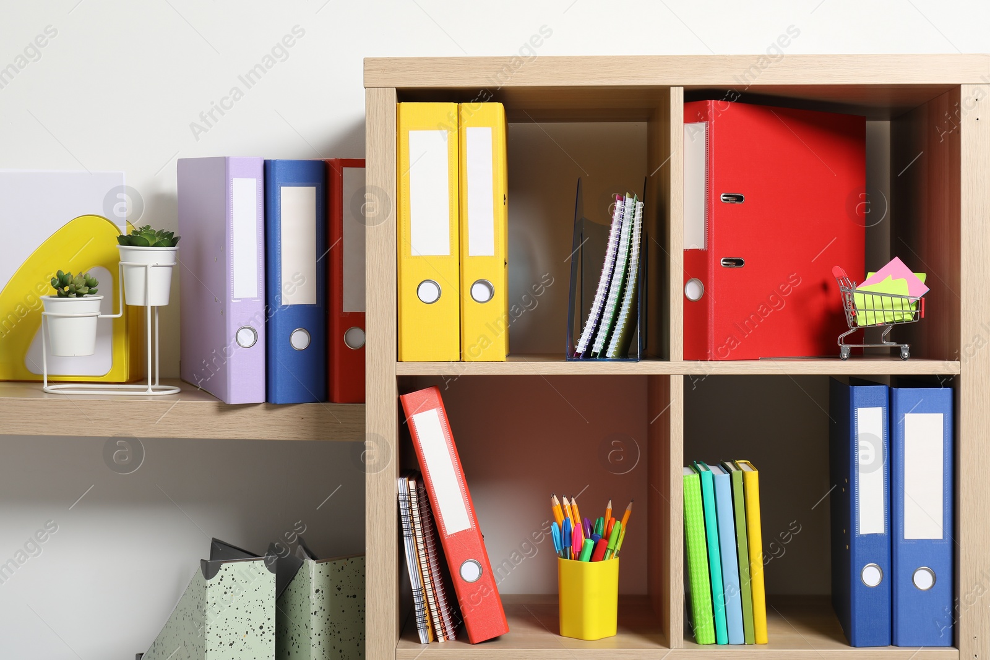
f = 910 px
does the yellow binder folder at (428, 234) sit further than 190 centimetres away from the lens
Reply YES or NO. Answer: NO
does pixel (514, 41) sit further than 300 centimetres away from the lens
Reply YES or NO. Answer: NO
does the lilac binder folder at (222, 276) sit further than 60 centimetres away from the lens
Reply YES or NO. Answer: YES
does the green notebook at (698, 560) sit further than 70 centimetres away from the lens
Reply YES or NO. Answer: YES
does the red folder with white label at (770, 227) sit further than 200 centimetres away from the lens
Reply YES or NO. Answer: NO
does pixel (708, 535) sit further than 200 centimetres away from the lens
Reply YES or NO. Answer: NO
